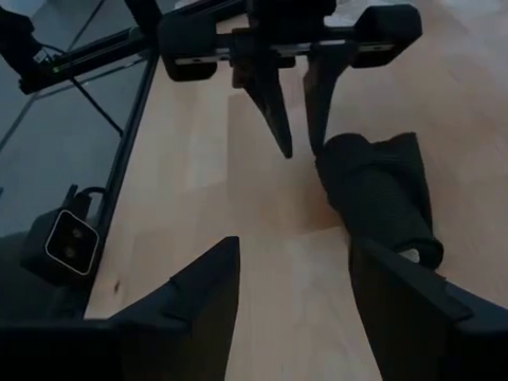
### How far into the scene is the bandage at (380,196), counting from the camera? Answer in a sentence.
The camera sees the bandage at (380,196) at a depth of 8.0in.

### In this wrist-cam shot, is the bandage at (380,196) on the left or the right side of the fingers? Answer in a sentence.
Aligning the TCP with the bandage at (380,196) requires a shift to the right.

